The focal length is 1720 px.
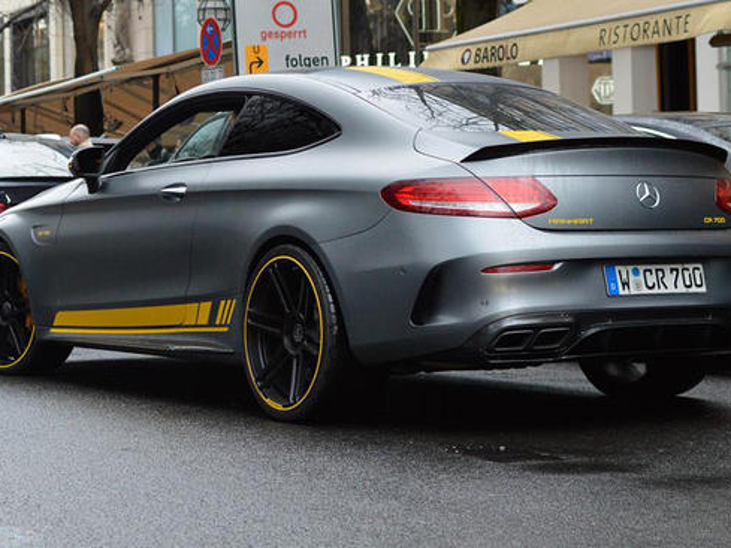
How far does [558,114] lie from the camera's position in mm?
7140

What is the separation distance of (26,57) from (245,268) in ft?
162

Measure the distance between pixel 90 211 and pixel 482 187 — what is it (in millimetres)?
2678

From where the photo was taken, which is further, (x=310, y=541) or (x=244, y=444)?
(x=244, y=444)

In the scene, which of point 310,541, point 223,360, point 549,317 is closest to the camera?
point 310,541

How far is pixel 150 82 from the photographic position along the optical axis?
1002 inches

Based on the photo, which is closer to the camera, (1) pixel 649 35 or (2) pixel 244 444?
(2) pixel 244 444

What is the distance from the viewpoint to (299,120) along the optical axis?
23.8 ft

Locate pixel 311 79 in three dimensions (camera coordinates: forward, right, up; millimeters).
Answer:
(7434, -232, 838)

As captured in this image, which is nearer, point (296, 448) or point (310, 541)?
point (310, 541)

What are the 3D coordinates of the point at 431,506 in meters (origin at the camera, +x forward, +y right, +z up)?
(5.24, 0.20, -0.71)

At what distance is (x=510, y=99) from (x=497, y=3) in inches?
456

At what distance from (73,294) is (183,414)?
1.29 metres

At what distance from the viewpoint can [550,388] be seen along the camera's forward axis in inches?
331

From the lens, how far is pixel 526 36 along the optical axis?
15.4m

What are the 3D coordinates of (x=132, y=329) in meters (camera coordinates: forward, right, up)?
(8.05, -1.09, -0.26)

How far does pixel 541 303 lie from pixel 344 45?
28185 mm

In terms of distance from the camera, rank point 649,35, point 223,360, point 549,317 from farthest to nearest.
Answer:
point 649,35, point 223,360, point 549,317

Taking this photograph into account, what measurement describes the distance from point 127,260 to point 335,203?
5.49 feet

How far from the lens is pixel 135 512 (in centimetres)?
522

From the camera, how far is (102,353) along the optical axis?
10.7 meters

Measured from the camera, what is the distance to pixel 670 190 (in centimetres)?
663

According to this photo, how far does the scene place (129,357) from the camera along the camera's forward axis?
10.4 metres
